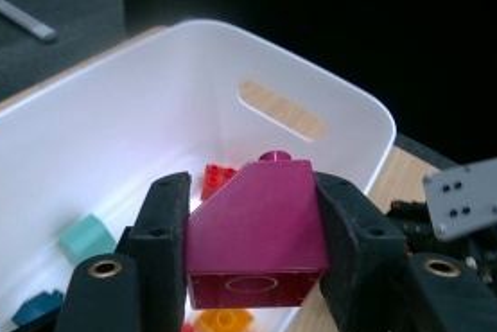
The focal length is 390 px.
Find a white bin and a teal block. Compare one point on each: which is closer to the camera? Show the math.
White bin: pixel (144, 115), depth ≈ 32.3 cm
Teal block: pixel (87, 241), depth ≈ 29.3 cm
Comparison: 29.3 < 32.3
Closer to the camera: teal block
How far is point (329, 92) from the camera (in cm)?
29.1
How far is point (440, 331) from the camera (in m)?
0.055
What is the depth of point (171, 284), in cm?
7.7
